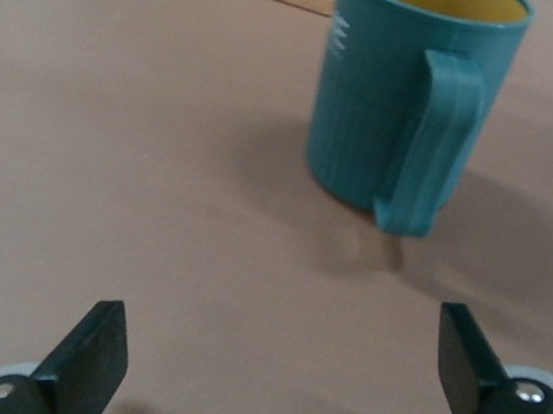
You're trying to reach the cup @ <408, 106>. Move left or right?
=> right
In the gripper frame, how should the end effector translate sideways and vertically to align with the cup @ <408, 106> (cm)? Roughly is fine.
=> right by 5 cm / up by 7 cm
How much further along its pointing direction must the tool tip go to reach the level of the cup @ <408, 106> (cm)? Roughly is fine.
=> 4 cm
